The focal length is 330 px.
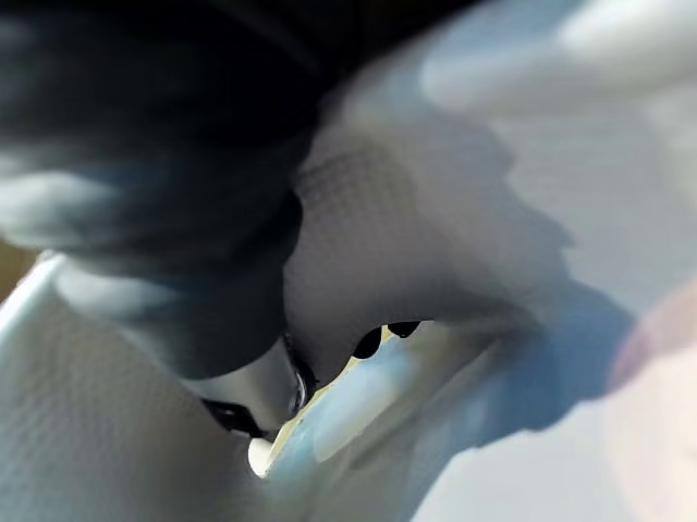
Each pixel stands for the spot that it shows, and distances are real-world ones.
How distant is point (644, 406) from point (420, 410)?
0.207ft

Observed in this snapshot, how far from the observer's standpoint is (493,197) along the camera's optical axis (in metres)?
0.07

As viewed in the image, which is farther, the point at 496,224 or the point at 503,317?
the point at 503,317

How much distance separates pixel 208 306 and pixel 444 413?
9.1cm

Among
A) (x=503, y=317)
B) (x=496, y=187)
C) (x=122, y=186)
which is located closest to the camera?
(x=122, y=186)

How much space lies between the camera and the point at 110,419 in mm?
62

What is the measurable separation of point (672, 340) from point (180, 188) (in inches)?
4.01

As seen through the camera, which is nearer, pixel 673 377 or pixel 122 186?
pixel 122 186

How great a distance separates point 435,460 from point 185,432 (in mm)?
71

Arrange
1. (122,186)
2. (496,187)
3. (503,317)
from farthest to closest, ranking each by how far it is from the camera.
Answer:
1. (503,317)
2. (496,187)
3. (122,186)

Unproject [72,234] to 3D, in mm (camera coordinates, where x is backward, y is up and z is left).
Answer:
(-46, 6, 37)

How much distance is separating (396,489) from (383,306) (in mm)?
63

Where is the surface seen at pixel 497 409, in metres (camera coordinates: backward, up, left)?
(-0.084, -0.034, -0.040)

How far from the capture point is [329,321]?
0.281 ft

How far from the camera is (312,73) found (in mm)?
47

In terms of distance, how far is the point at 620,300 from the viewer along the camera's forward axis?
7.7 cm

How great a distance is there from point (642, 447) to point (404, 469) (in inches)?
2.49

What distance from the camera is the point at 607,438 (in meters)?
0.08

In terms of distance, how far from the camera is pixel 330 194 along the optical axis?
65 mm

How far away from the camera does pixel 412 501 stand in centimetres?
9.9

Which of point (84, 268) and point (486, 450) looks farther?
point (486, 450)

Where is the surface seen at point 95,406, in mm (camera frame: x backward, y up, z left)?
(-60, -24, 44)

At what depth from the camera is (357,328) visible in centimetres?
9.0
